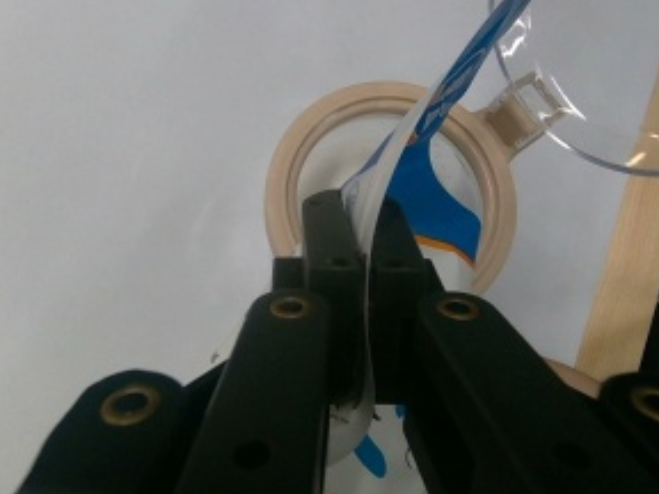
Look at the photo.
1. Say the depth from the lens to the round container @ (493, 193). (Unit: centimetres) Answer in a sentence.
From the viewpoint of this photo, the round container @ (493, 193) is 15.9cm away.
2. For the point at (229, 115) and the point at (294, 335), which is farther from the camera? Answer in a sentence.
Between the point at (294, 335) and the point at (229, 115), the one that lies farther from the camera is the point at (229, 115).
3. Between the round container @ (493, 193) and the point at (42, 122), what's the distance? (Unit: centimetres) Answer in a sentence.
The segment joining the round container @ (493, 193) and the point at (42, 122) has a length of 21.5cm.
